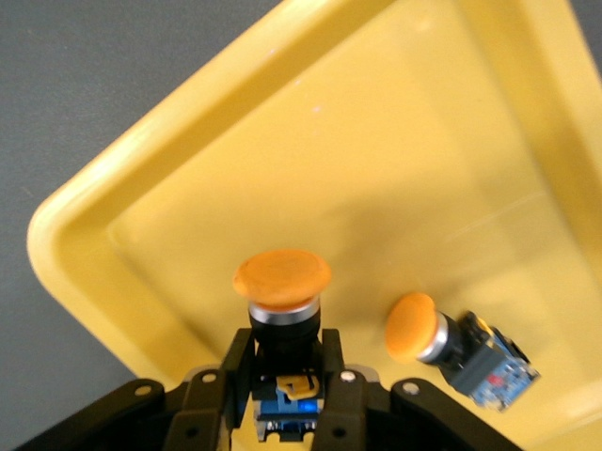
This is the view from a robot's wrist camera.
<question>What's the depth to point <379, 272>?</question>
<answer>I'd say 210 mm.</answer>
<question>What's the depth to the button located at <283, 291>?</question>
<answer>I'd say 136 mm.</answer>
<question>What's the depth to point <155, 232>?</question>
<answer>I'd say 205 mm.</answer>
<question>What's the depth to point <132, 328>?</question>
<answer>I'd say 199 mm.</answer>
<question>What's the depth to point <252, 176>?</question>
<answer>I'd say 192 mm.</answer>
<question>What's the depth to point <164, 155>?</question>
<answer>I'd say 175 mm.</answer>
